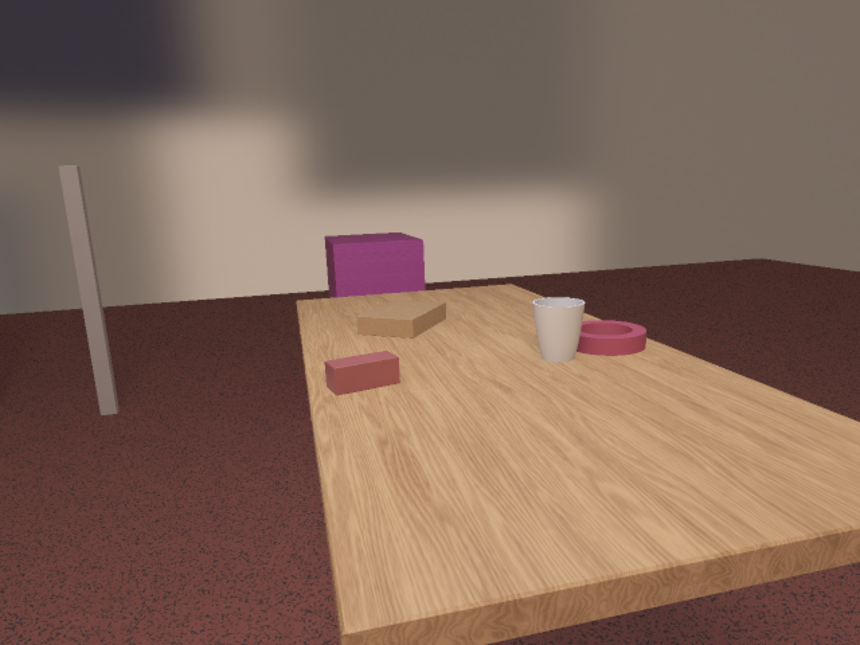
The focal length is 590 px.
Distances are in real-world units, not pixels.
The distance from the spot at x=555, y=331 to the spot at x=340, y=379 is 28.4 cm.
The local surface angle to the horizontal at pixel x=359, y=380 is 90°.
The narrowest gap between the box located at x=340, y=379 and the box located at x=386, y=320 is 18.8 cm.
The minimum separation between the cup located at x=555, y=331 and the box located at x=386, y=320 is 20.8 cm.
